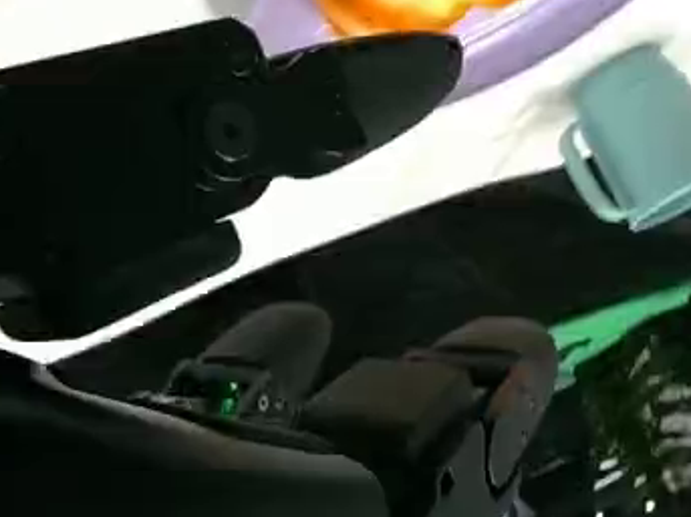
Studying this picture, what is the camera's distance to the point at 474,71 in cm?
36.1

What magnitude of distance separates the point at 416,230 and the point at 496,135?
1.415 feet

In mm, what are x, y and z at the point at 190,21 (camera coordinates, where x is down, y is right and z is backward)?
(-80, -52, -274)

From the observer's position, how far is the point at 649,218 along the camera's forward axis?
1.626 ft

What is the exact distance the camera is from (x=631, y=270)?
97.6 centimetres

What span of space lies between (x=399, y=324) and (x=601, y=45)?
48.7 centimetres

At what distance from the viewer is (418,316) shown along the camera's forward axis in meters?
0.894

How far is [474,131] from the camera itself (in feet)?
1.608

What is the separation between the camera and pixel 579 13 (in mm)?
350

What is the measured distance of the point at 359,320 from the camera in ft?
2.889

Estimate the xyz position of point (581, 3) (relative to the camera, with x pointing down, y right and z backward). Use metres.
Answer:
(-0.113, 0.104, -0.346)

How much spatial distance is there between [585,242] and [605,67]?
0.530 meters

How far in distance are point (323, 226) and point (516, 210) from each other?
507 millimetres

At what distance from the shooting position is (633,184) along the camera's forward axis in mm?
462

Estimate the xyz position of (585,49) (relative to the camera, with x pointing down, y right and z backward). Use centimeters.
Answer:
(-12.0, 13.7, -44.5)

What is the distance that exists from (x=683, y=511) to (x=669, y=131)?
494.4 cm

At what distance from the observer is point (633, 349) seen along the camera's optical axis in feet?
12.989

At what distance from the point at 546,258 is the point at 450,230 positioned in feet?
0.415
